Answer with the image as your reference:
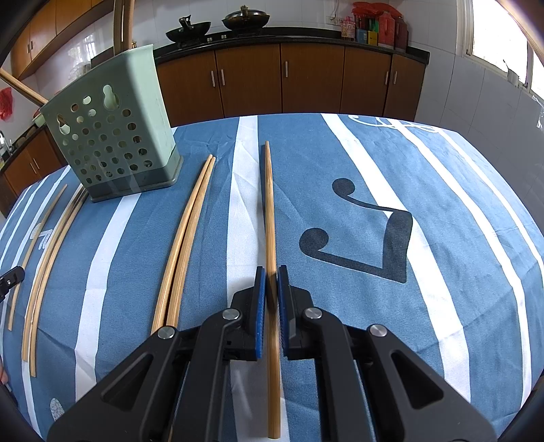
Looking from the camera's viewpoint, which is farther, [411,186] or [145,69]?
[411,186]

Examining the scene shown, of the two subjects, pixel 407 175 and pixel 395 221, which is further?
pixel 407 175

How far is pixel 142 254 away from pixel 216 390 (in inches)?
5.40

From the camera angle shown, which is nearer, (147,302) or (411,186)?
(147,302)

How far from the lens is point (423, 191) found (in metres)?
0.184

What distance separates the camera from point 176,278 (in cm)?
12.7

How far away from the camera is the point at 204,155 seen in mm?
233

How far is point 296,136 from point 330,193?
11.4cm

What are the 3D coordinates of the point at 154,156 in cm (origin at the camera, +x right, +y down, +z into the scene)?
(-11.2, -6.1, 17.2)

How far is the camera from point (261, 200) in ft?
0.589

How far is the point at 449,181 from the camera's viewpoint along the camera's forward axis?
19.8cm

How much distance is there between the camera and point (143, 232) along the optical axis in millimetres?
160

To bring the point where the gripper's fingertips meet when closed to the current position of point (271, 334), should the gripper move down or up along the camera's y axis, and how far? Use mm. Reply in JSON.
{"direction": "down", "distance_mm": 27}

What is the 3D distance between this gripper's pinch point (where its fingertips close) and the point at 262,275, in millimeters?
18

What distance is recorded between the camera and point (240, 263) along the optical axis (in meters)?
0.140

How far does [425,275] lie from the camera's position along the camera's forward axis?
12.2 cm

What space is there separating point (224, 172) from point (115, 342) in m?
0.185

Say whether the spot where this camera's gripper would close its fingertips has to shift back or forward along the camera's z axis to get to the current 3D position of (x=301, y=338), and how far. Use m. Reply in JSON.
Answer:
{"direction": "back", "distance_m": 0.059}

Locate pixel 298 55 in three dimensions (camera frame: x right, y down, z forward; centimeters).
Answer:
(15.9, -99.3, 96.6)

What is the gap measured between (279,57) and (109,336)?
4.506 feet

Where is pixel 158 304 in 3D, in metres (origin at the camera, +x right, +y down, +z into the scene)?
(-0.074, 0.054, 0.114)

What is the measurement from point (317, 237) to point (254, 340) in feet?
0.318

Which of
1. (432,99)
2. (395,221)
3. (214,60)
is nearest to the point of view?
(395,221)

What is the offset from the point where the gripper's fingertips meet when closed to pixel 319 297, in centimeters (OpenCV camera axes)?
(2.8, 1.1, -0.8)

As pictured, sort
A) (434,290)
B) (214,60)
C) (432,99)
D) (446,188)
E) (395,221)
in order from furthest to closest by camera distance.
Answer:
(432,99) > (214,60) > (446,188) > (395,221) > (434,290)

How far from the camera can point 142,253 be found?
14.6 centimetres

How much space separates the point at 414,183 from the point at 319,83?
126.4cm
